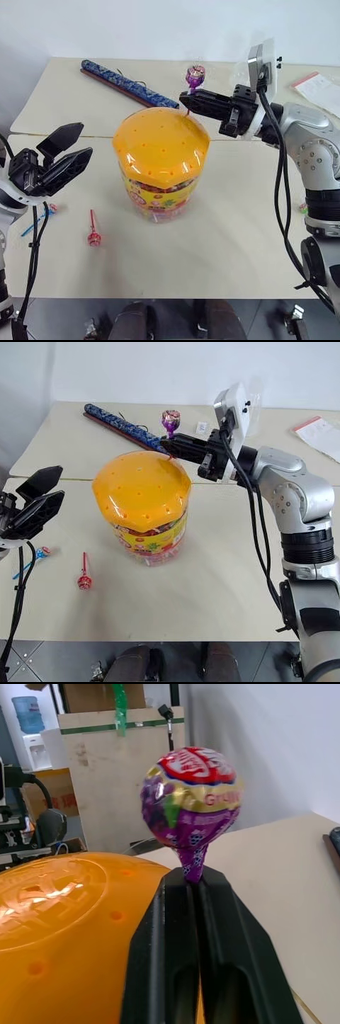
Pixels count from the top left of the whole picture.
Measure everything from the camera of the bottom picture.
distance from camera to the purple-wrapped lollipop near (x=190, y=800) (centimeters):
7.3
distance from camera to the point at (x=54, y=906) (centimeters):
10.4
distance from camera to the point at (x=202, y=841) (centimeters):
7.8
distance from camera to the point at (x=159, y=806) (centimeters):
7.7
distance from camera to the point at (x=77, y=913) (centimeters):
10.0
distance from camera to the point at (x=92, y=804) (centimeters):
95.9
